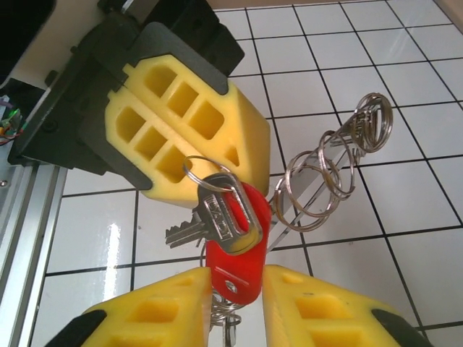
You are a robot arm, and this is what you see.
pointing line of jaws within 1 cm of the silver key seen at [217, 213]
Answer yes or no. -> no
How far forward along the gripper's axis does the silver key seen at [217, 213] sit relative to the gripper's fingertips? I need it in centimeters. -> about 0.8 cm
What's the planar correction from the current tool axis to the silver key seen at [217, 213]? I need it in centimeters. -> 0.6 cm to the left, 2.1 cm up
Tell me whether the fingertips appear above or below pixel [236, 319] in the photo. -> above
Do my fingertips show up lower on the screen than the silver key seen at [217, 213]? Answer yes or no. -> yes
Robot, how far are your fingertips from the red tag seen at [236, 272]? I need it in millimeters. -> about 3 mm
